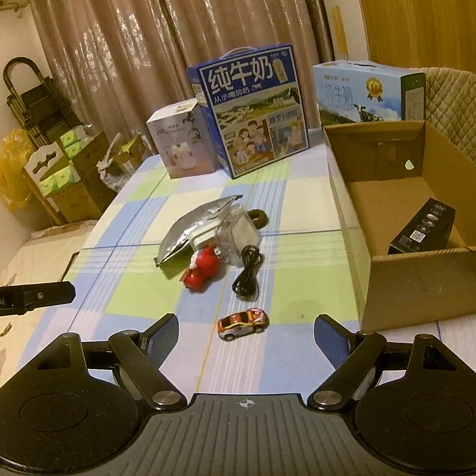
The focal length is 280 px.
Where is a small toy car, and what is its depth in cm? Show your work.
Pixel: (242, 323)
Opposite edges: (217, 331), (268, 316)
Apparent size = √((268 - 217)² + (331 - 316)²) = 53 px
True size ≈ 6.8 cm
Distance = focal length · true size / apparent size = 280 · 6.8 / 53 = 35.9 cm
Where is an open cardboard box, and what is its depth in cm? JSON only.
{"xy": [429, 281], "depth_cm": 22.9}
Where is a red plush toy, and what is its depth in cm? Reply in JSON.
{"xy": [200, 269], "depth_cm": 41.4}
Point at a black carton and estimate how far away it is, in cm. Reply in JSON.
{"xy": [423, 227], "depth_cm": 29.2}
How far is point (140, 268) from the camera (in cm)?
50.4
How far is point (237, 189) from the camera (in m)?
0.610
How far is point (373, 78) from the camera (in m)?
0.468
